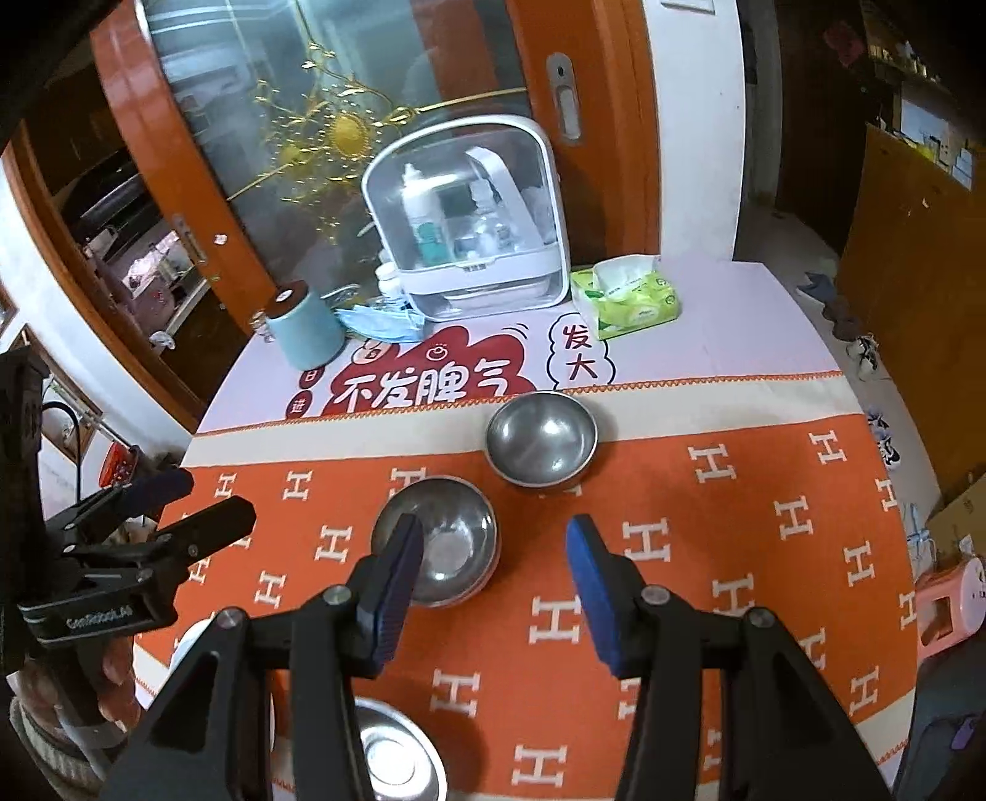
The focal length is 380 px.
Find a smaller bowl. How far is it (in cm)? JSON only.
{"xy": [542, 437], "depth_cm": 38.9}
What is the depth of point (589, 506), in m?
0.368
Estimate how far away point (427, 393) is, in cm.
51.1
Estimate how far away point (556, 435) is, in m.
0.383
